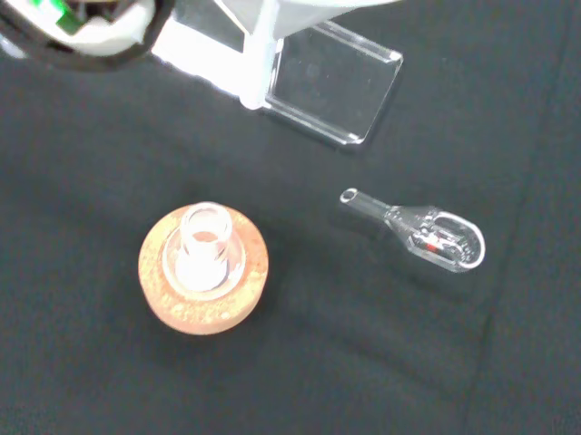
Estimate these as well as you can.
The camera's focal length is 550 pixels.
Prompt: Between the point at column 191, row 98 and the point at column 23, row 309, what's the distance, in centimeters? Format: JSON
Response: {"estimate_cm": 18.9}

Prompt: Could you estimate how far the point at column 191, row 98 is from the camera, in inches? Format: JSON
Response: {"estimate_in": 16.6}

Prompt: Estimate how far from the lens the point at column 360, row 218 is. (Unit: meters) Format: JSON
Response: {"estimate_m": 0.403}

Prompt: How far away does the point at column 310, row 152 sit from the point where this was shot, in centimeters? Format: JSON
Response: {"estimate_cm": 41.9}

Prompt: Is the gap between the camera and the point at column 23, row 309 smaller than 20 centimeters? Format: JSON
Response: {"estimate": false}

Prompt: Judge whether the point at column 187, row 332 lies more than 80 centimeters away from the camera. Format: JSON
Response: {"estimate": false}

